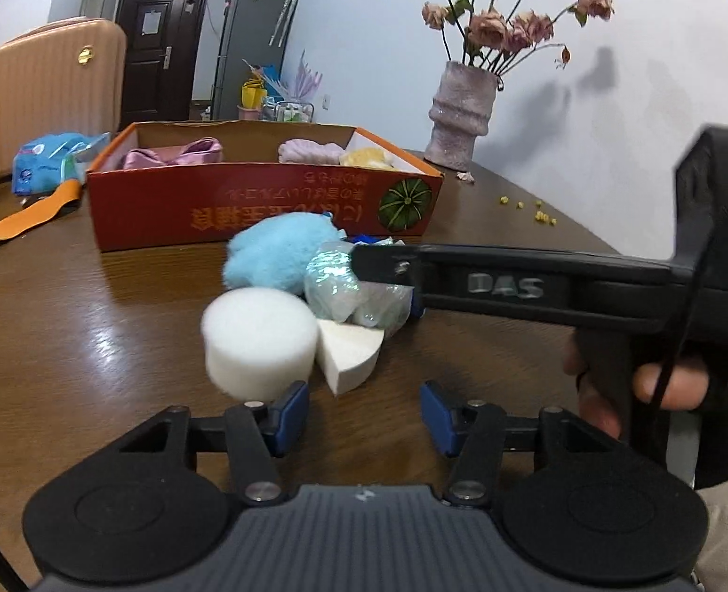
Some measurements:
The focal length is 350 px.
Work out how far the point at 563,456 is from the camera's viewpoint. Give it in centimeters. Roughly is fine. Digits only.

6

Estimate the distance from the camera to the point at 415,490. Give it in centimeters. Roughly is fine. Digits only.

6

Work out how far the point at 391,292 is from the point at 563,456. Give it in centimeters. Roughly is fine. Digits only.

14

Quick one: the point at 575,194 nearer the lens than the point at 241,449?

no

